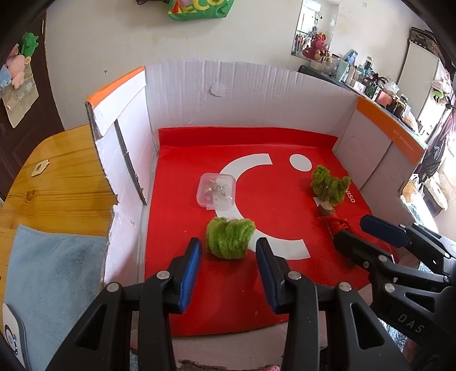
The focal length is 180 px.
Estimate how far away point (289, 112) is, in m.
0.193
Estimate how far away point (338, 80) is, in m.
0.747
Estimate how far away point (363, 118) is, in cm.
16.9
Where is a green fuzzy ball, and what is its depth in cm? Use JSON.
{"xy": [227, 239], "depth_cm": 11.4}
